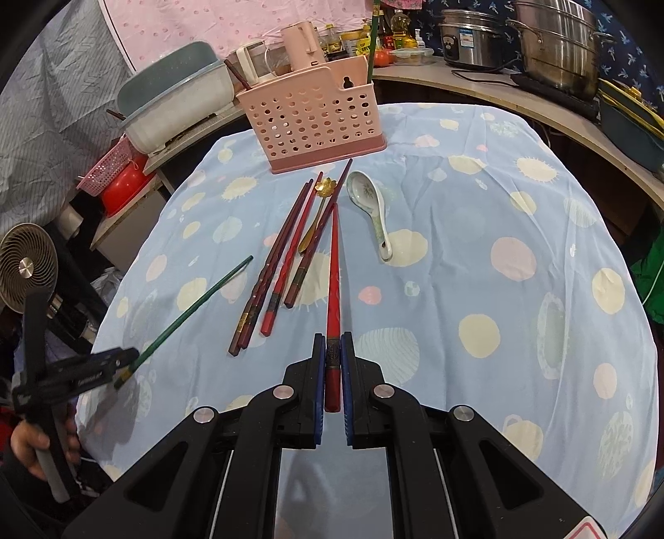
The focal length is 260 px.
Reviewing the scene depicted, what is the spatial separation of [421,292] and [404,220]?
0.088 metres

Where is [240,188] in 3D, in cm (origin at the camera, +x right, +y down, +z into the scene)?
(-14.9, -14.5, 37.5)

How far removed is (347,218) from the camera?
271mm

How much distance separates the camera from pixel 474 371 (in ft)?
0.486

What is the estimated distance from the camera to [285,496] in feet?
0.405

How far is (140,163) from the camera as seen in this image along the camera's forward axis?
2.173 ft

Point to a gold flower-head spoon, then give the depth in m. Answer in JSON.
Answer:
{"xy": [320, 207], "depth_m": 0.293}

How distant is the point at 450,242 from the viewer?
21.7 cm

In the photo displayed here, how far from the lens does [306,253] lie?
0.824ft

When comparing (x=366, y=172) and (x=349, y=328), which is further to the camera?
(x=366, y=172)

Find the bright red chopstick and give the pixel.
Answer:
(333, 282)

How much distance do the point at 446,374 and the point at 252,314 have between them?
16.5cm

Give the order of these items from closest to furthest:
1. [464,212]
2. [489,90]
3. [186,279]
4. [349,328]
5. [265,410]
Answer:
[265,410] → [349,328] → [464,212] → [186,279] → [489,90]

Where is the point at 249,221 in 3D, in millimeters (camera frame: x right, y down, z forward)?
(-110, -75, 317)

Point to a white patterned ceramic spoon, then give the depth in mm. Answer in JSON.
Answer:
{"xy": [369, 203], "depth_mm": 275}

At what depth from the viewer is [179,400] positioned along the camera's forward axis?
0.601ft

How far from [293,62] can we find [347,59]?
78.6 cm

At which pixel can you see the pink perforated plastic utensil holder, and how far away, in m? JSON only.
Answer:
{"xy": [316, 120], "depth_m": 0.306}

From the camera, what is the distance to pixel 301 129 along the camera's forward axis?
1.049 ft

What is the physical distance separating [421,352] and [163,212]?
1.669ft

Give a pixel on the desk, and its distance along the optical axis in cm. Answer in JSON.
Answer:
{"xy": [519, 290], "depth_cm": 17.0}

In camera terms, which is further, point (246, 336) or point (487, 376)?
point (246, 336)
